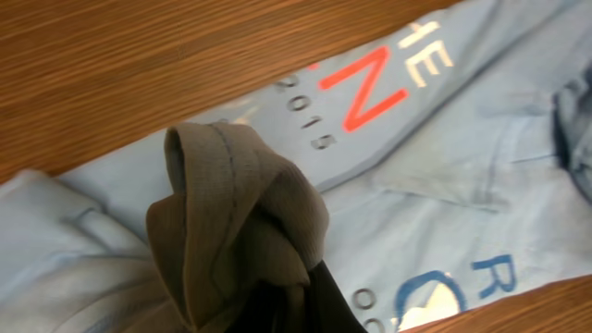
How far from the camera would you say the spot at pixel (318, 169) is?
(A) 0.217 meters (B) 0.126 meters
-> A
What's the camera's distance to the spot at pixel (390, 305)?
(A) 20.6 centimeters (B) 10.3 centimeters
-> A
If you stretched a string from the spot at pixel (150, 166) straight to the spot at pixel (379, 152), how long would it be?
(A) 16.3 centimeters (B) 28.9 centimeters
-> A
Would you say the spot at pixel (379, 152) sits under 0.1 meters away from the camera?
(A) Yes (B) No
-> B
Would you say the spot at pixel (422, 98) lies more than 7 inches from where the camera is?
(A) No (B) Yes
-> B
